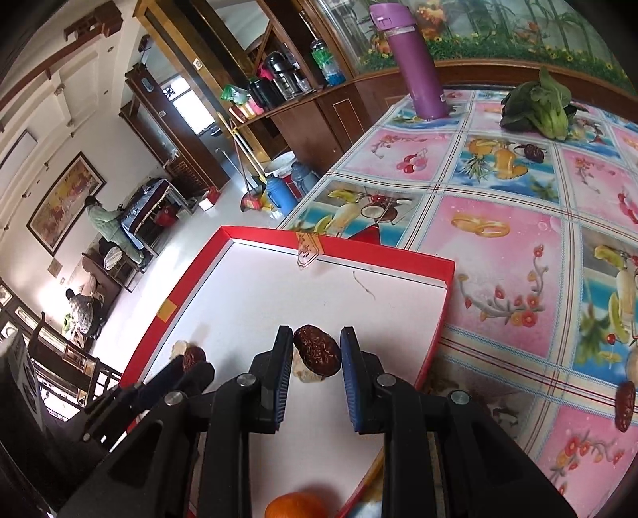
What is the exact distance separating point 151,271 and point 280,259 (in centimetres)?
331.4

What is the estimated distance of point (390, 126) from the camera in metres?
0.346

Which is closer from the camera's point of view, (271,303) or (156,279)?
(271,303)

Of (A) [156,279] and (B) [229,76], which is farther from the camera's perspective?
(A) [156,279]

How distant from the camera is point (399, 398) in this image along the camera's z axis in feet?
0.218

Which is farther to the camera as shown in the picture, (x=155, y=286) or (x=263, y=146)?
(x=155, y=286)

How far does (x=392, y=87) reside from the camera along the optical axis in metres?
0.954

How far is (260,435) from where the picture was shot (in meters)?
0.139

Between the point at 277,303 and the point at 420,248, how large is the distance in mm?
130

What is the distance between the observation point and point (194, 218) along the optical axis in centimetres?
306.5

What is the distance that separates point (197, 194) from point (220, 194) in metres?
0.731

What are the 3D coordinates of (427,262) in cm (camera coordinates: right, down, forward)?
(7.3, -0.5, 15.0)

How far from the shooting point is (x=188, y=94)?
336.8 centimetres

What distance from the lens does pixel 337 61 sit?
972mm

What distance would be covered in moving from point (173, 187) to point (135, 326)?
82.24 inches

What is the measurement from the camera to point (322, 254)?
223mm

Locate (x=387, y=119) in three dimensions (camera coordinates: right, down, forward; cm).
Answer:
(12.6, -26.3, 36.1)

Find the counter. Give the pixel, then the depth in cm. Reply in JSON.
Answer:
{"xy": [499, 239], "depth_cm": 15.6}
